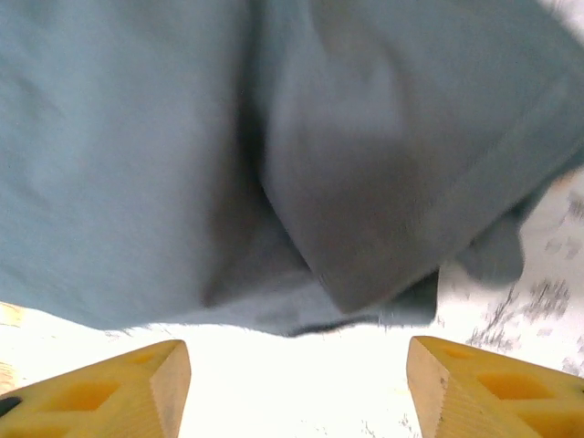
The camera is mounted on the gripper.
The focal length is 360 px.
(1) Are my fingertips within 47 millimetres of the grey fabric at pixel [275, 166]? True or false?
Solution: False.
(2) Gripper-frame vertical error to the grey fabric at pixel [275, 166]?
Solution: 32 millimetres up.
